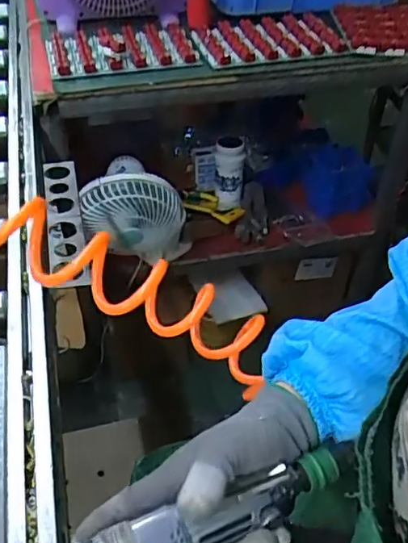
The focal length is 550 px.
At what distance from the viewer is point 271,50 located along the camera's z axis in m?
1.040

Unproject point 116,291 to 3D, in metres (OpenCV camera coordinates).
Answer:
(-0.192, 0.046, 1.203)

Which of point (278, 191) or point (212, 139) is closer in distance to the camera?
point (278, 191)

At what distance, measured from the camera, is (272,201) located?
1357 millimetres

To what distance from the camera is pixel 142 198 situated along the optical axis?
1.015 m

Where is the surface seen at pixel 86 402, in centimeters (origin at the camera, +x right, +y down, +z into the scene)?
(-28.8, 32.2, 131.9)

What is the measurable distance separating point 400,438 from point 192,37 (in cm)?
94.0

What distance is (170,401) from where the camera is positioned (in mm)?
1341

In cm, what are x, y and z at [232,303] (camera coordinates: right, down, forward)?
(6.9, 8.1, 134.8)

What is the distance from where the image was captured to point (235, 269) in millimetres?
1313

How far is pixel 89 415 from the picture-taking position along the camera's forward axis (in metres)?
1.304

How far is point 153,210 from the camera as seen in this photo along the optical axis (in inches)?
40.98

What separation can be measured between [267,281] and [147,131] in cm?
48.7

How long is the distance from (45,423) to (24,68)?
0.796 m

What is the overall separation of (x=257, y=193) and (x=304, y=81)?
13.59 inches

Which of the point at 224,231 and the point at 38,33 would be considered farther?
the point at 224,231

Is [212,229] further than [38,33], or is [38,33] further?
[212,229]

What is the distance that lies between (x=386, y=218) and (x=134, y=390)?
0.724 m

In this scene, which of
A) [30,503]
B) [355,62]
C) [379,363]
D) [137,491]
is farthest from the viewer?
[355,62]

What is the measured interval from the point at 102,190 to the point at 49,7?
42.5 cm

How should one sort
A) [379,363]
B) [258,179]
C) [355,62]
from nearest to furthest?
[379,363] < [355,62] < [258,179]

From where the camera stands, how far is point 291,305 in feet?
4.781

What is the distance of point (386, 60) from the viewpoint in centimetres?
104.6
